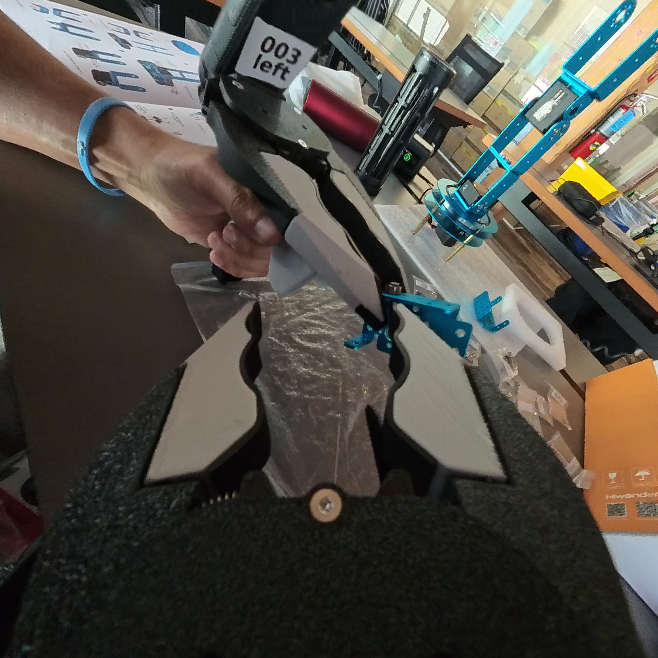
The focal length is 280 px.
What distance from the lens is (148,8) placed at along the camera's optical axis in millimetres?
1131

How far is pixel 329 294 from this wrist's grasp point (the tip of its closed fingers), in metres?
0.151

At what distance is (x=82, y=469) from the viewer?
148mm

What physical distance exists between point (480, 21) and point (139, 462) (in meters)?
5.244

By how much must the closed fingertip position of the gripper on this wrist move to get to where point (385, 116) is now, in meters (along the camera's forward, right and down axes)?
(0.250, 0.083, -0.295)

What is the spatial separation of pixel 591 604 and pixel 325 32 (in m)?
0.231

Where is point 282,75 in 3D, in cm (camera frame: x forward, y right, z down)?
(16.7, -2.8, -15.3)

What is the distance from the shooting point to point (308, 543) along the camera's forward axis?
47 millimetres

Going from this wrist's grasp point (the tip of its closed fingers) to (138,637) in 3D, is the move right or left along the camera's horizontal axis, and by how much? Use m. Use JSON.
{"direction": "left", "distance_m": 0.025}

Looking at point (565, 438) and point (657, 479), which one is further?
point (565, 438)

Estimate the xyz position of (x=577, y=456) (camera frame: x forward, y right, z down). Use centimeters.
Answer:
(34.5, 31.1, 15.9)

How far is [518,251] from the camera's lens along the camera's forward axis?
318.3 cm

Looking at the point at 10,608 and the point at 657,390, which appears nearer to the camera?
the point at 10,608

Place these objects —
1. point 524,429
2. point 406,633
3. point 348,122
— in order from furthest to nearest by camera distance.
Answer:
point 348,122 → point 524,429 → point 406,633

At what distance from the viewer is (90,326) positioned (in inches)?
7.26

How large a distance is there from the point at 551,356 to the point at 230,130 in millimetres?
504

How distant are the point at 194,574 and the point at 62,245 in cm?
25.8

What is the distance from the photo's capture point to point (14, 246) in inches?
7.44

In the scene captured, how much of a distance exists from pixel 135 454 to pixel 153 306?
17.6 cm

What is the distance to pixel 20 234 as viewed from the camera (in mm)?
195

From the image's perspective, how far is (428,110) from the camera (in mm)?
384

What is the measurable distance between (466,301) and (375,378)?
0.241 meters

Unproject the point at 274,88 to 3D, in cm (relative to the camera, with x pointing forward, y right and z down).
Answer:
(17.4, -3.4, -15.1)

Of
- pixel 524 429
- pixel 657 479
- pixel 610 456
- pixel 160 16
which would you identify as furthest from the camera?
pixel 160 16

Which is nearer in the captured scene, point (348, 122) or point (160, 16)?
point (348, 122)

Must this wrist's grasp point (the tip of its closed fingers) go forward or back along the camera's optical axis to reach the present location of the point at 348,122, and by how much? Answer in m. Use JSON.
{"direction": "forward", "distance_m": 0.349}

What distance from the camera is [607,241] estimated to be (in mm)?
982
